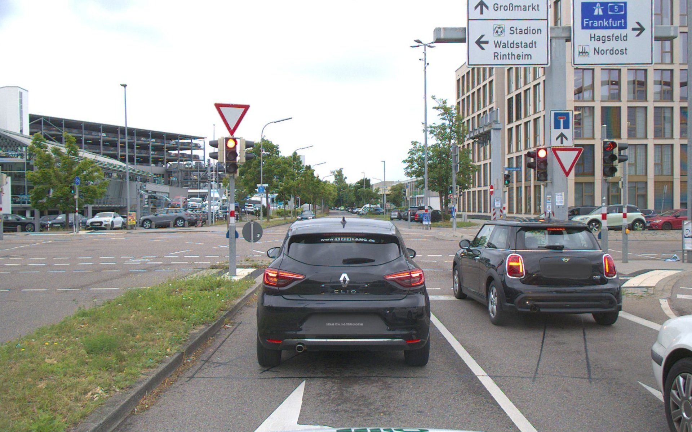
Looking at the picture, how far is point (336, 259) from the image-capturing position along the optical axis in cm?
539

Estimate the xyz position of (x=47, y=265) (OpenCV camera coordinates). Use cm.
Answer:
(-921, 154, 1763)

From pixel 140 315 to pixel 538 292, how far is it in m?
5.28

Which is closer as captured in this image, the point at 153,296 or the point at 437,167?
the point at 153,296

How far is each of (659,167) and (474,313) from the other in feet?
187

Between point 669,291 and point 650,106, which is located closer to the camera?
point 669,291

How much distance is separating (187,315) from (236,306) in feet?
3.52

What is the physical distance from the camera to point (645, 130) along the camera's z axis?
57.5 metres

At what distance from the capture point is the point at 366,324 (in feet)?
17.2

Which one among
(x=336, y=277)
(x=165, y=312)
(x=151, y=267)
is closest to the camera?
(x=336, y=277)

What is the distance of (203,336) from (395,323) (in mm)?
2563

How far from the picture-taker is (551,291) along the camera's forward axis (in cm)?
742

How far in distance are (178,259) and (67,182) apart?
28.3m

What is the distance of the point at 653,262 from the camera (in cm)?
1742

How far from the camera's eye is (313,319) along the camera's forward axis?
208 inches

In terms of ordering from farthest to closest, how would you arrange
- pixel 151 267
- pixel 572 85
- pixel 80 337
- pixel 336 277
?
1. pixel 572 85
2. pixel 151 267
3. pixel 80 337
4. pixel 336 277

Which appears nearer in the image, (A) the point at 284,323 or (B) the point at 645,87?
(A) the point at 284,323

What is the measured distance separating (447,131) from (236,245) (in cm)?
3809

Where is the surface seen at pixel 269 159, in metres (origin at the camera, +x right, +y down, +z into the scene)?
(-7.86, -4.82, 55.50)

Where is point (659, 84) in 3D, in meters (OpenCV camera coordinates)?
(30.48, -12.06, 57.62)

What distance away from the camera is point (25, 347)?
582cm

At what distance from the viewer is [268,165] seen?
54383 mm

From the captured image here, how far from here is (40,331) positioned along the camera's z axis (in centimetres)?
743
